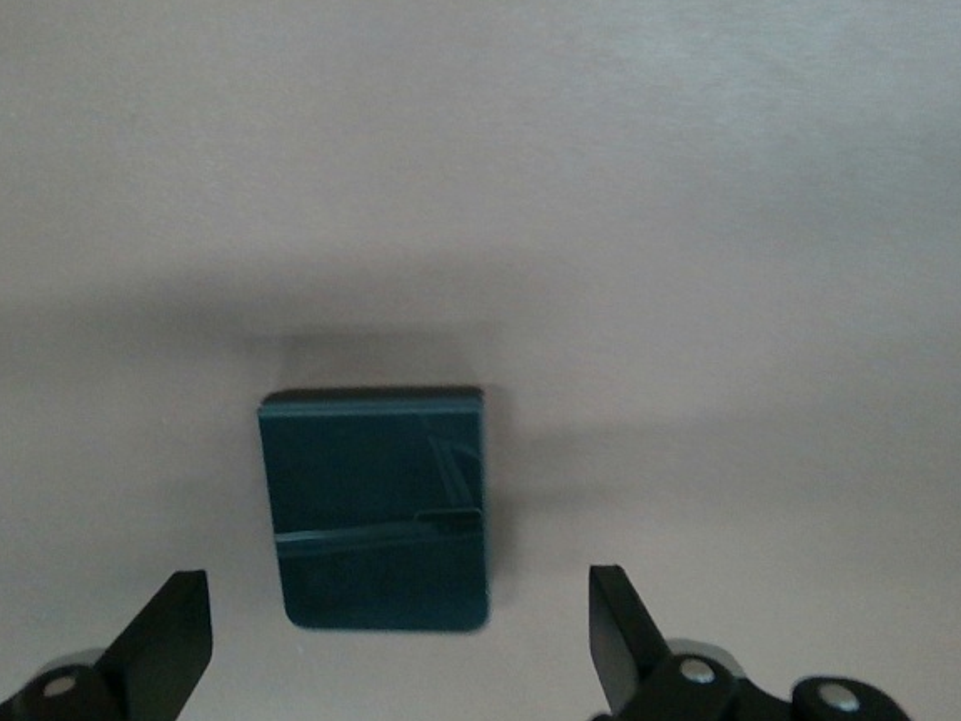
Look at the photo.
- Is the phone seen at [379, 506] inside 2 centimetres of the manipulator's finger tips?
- No
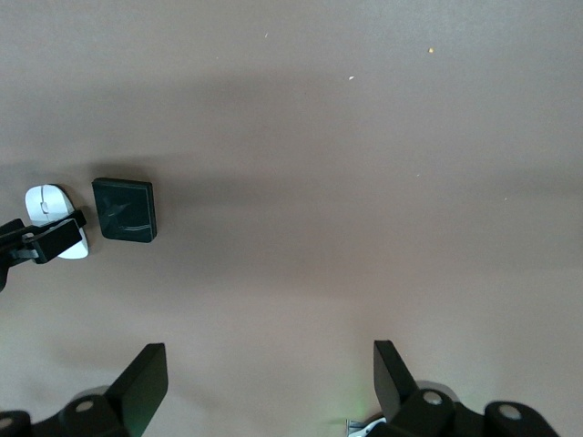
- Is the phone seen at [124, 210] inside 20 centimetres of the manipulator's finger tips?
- No
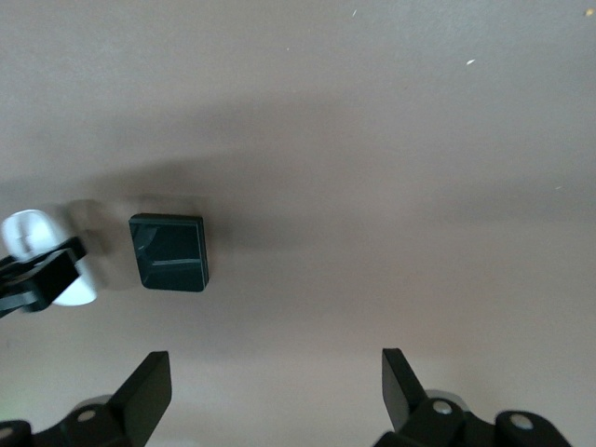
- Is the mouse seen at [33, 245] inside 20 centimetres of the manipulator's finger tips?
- No
